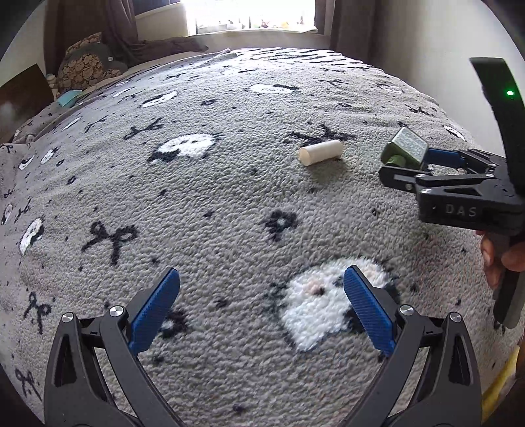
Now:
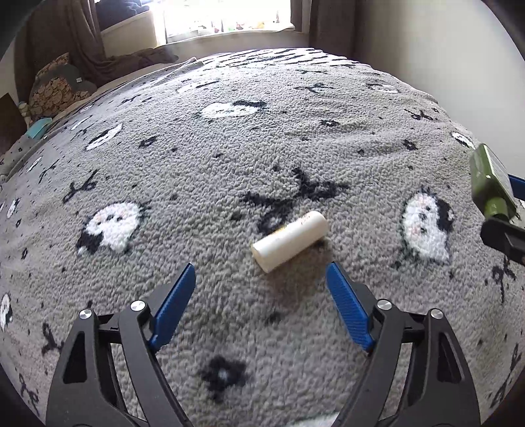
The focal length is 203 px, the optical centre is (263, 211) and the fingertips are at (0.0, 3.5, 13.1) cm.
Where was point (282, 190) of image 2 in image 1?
[314, 133]
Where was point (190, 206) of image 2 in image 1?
[254, 134]
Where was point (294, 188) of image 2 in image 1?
[321, 132]
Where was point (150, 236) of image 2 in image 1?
[225, 148]
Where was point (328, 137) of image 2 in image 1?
[343, 112]
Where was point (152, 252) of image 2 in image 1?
[228, 156]
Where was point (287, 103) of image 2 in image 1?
[314, 90]
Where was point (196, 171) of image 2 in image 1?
[255, 119]
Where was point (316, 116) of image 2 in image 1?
[335, 100]
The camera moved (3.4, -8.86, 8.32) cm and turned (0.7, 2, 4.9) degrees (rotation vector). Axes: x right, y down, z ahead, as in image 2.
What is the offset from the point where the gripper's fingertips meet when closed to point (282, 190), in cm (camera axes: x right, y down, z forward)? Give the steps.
In image 1: (314, 133)
Lens distortion: too large to triangulate
Estimated depth ≈ 17.1 cm
Right of the camera = (x - centre x) * depth / focal length = (282 - 263) * 17.1 / 203 = 1.6 cm
Down from the camera = (y - centre y) * depth / focal length = (190 - 211) * 17.1 / 203 = -1.8 cm
From the fingertips = (right, down, depth) - fingertips = (1.6, -1.8, 17.1) - (0.0, 3.5, 13.1) = (1.6, -5.3, 4.0) cm
Between the fingers? no
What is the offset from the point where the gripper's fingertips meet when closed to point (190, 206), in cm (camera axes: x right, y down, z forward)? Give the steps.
In image 1: (254, 134)
Lens distortion: too large to triangulate
Estimated depth ≈ 16.5 cm
Right of the camera ≈ -6.2 cm
Down from the camera ≈ -0.5 cm
From the fingertips = (right, down, depth) - fingertips = (-6.2, -0.5, 16.5) - (0.0, 3.5, 13.1) = (-6.2, -4.0, 3.4) cm
Between the fingers? no
